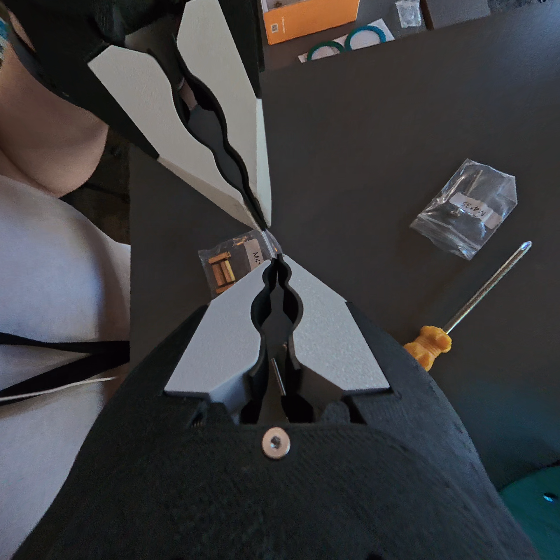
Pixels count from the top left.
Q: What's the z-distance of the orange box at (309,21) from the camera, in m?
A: 0.723 metres
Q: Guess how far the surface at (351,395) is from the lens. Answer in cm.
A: 6.4 centimetres
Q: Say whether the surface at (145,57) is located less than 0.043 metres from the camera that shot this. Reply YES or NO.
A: NO
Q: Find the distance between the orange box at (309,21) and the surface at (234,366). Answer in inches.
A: 41.5 inches
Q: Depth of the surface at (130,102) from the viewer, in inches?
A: 4.1 inches
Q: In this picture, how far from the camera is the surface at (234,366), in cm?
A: 7.1 centimetres
